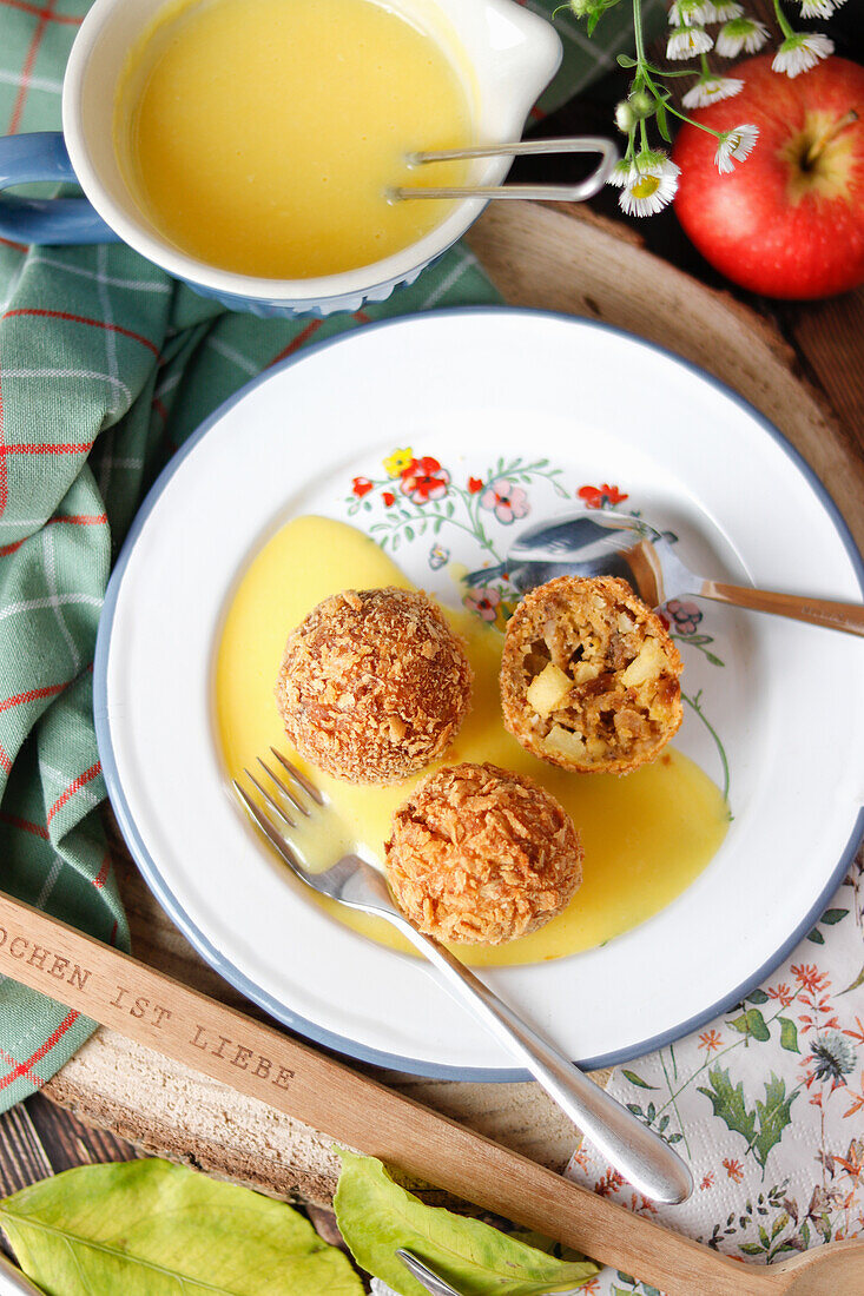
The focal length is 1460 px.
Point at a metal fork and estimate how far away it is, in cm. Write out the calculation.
Position in the image: (467, 989)
Edge pixels: (245, 772), (681, 1199)
Apparent span = sqrt((681 - 245)**2 + (1199 - 772)**2) = 610 px
True span ~ 17.8 cm
Depth = focal length * true span / apparent span = 1460 * 17.8 / 610 = 42.6 cm
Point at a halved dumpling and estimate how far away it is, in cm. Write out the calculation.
Position in the image: (589, 676)
Edge pixels: (551, 581), (628, 769)
Apparent span = sqrt((628 - 551)**2 + (769 - 581)**2) = 203 px
True span ~ 6.0 cm
Depth = focal length * true span / apparent span = 1460 * 6.0 / 203 = 43.2 cm
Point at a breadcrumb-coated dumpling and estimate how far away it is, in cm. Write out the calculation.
Position in the image: (481, 854)
Edge pixels: (386, 846), (580, 865)
Apparent span = sqrt((580 - 386)**2 + (865 - 846)**2) = 195 px
True span ~ 5.5 cm
Depth = focal length * true span / apparent span = 1460 * 5.5 / 195 = 41.2 cm
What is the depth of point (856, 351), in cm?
47.6
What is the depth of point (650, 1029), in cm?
43.4
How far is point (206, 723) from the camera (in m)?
0.456
